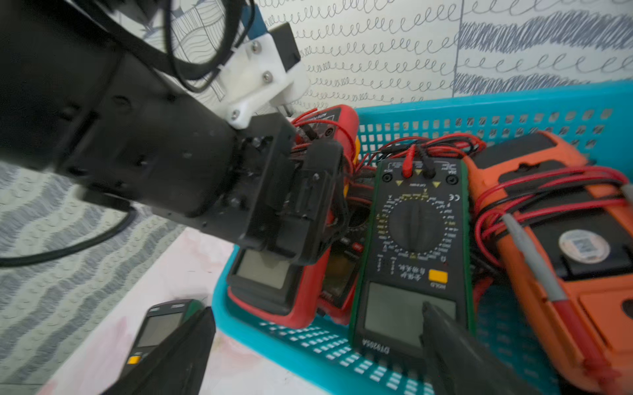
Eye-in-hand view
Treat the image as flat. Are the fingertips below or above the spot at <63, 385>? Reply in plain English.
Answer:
In the image, the fingertips are above the spot at <63, 385>.
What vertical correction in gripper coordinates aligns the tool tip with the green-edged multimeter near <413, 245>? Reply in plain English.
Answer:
For the arm to point straight at the green-edged multimeter near <413, 245>, its up/down shift in the end effector's frame is 1.1 inches down.
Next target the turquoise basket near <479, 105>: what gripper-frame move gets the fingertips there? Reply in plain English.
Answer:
The fingertips need to go 6.4 inches to the right, 2.5 inches up and 6.8 inches forward.
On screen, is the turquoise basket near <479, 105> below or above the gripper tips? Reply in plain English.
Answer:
The turquoise basket near <479, 105> appears above the gripper tips in the picture.
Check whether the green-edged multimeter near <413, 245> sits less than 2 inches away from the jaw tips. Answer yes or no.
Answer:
No.
